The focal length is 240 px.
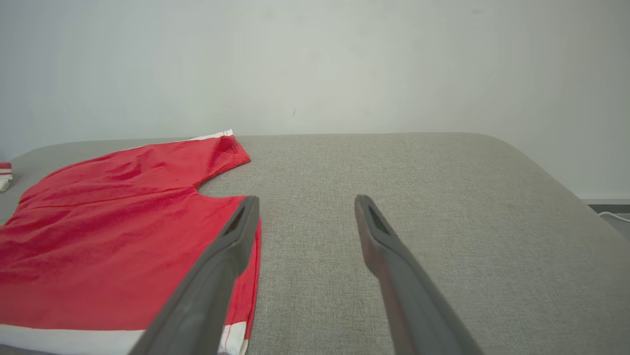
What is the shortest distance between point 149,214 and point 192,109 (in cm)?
42.0

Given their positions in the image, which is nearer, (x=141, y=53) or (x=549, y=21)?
(x=549, y=21)

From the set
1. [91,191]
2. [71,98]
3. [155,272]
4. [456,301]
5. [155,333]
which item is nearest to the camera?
[155,333]

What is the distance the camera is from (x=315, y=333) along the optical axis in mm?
180

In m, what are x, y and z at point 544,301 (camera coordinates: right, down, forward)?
(0.189, 0.102, 0.187)

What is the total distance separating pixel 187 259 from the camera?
0.224 meters

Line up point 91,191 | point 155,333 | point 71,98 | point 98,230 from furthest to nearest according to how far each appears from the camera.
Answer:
point 71,98 > point 91,191 > point 98,230 > point 155,333

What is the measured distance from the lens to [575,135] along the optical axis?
0.569m

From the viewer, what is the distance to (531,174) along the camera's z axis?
0.336 m

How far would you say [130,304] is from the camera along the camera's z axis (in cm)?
19.6

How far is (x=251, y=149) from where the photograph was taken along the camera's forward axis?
402 mm

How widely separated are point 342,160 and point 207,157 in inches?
7.60

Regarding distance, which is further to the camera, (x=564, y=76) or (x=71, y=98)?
(x=71, y=98)

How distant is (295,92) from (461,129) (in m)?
0.418

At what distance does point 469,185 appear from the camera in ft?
1.009

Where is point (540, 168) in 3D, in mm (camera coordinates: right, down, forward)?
(354, -11, 361)

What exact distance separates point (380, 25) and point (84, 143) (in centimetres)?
66.0

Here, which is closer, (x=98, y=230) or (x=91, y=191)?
(x=98, y=230)

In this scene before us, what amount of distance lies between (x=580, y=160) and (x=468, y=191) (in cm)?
60.0

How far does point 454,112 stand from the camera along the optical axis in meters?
0.568

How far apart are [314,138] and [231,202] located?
0.224 m

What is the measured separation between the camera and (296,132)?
24.56 inches

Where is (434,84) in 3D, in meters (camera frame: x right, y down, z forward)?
(0.274, -0.207, 0.537)
